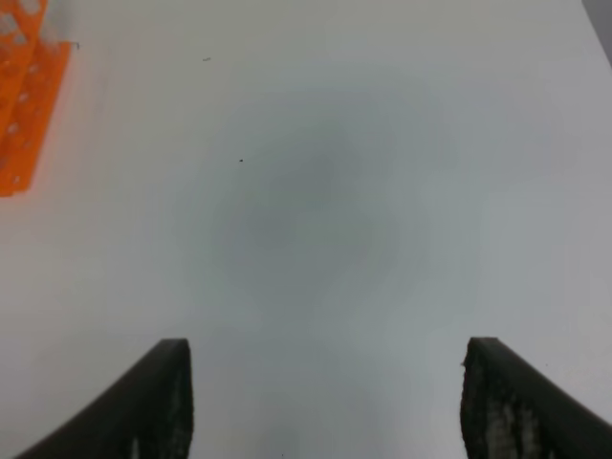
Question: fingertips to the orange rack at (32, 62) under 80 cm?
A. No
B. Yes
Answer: B

